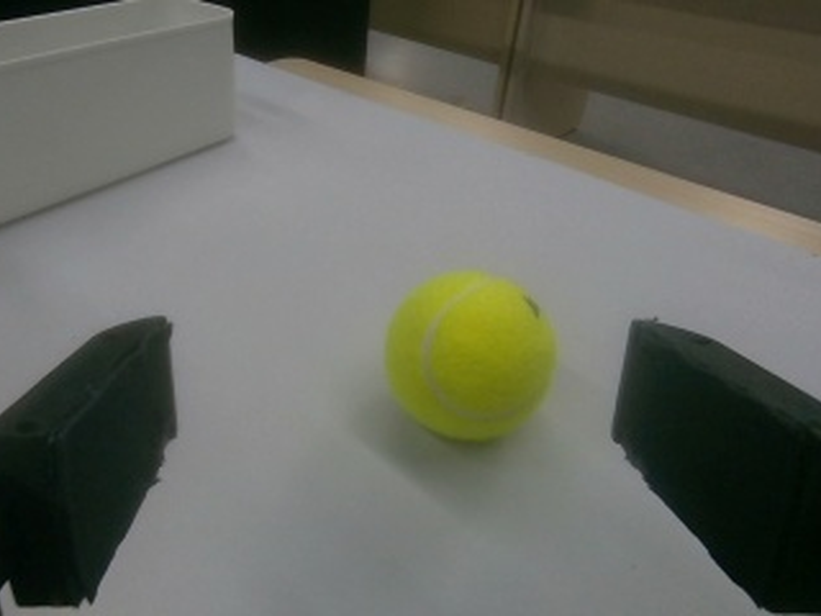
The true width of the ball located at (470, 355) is 0.06 m.
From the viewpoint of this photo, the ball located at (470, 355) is 0.20 m away.
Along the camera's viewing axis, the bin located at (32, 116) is 0.33 m out.
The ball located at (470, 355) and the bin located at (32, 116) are 0.30 m apart.
